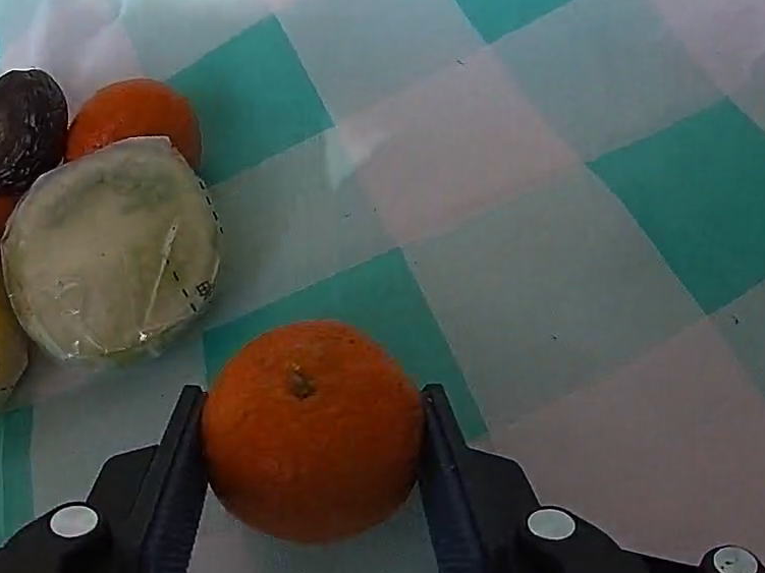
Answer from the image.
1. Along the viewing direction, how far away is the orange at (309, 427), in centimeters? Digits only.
9.4
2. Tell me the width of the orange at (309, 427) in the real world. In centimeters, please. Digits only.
3.6
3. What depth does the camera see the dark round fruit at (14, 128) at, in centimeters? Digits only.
16.7
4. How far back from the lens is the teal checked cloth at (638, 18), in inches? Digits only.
6.6
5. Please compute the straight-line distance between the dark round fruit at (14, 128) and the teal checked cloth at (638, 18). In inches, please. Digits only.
7.6
